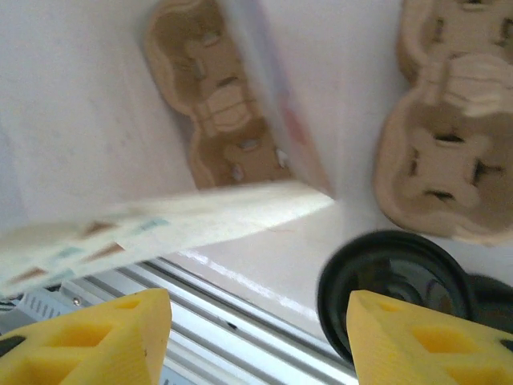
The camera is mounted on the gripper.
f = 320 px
From the camera's view, if the gripper moved a little rightward, would the space between it and the rail at column 200, row 313 get larger or smaller?
A) smaller
B) larger
Answer: B
After rotating the picture half a turn, is the loose lid at column 490, row 297 on the left or right of the rail at column 200, row 313?
A) left
B) right
Answer: A
Starting at the middle of the photo, does the path to the loose lid at column 490, row 297 head towards or away from the right border?
A) towards
B) away from
Answer: A
